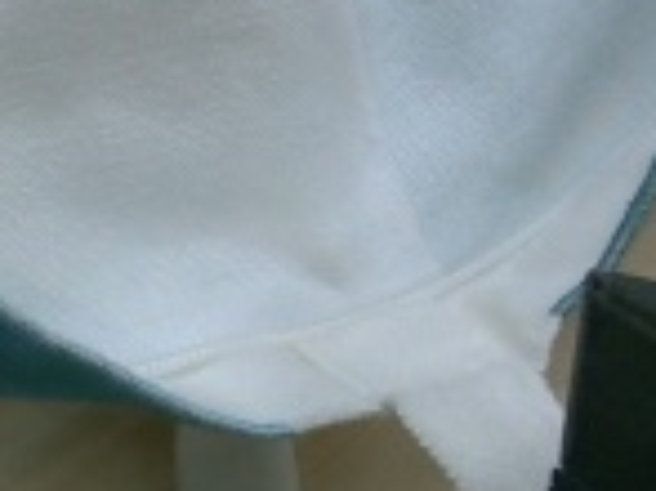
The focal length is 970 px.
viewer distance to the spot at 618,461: 9.1 centimetres
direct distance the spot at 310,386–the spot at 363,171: 5.4 centimetres
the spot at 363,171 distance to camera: 16.9 centimetres
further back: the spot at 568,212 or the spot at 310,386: the spot at 568,212
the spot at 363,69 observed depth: 16.7 centimetres
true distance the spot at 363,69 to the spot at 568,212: 4.6 centimetres
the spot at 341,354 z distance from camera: 14.1 centimetres
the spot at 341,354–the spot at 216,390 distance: 2.2 centimetres
